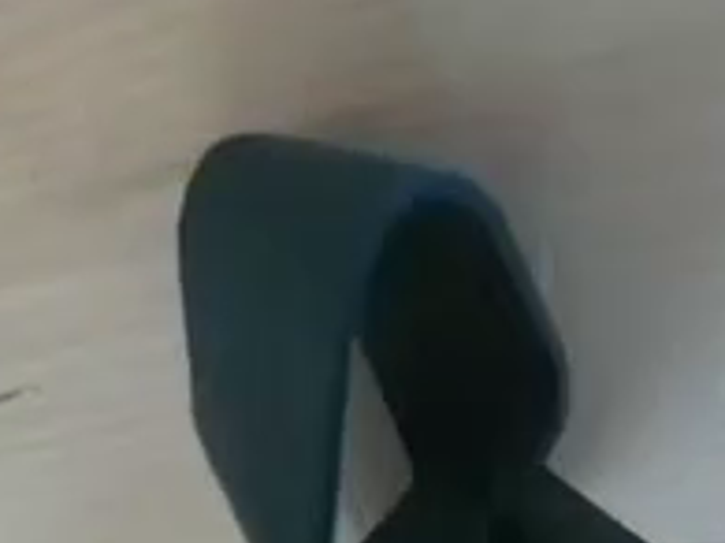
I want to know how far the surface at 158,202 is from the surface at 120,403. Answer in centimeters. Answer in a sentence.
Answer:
It's about 2.2 centimeters.
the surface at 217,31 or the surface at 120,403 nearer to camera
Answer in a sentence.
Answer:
The nearer one is the surface at 217,31.
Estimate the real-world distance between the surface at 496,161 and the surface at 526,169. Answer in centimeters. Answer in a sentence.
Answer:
It's about 0.2 centimeters.
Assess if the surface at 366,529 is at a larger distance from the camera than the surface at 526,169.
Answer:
yes
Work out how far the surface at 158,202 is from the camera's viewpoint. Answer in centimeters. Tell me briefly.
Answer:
Roughly 9.9 centimeters from the viewpoint.
